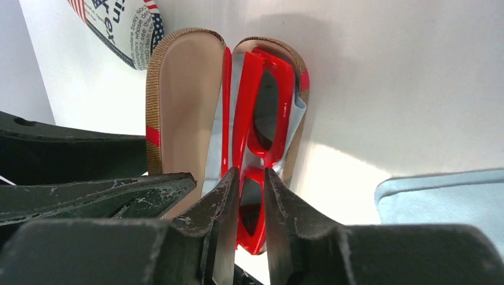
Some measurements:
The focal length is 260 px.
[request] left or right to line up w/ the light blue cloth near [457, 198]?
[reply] Right.
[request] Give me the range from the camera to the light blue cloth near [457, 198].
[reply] 124mm.
